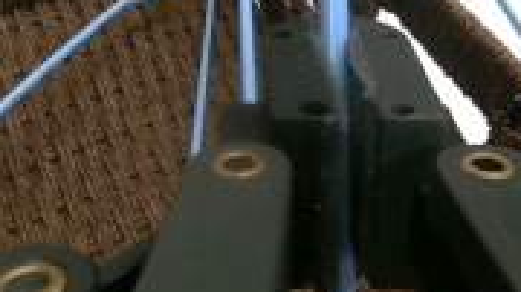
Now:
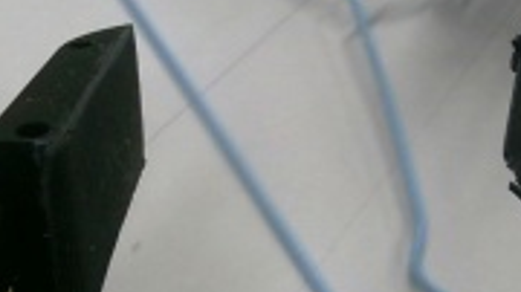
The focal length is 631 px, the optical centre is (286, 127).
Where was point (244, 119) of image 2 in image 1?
out of view
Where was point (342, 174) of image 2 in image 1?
out of view
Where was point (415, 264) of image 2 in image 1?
out of view
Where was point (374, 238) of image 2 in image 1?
out of view
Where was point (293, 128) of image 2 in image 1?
out of view
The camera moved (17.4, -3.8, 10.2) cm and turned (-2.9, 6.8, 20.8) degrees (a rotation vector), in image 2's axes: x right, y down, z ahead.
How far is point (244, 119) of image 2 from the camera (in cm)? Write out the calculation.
In image 1: out of view, so can't triangulate
Depth by eye ≈ 28.8 cm
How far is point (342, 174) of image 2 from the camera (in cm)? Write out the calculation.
In image 1: out of view, so can't triangulate
Depth by eye ≈ 27.5 cm
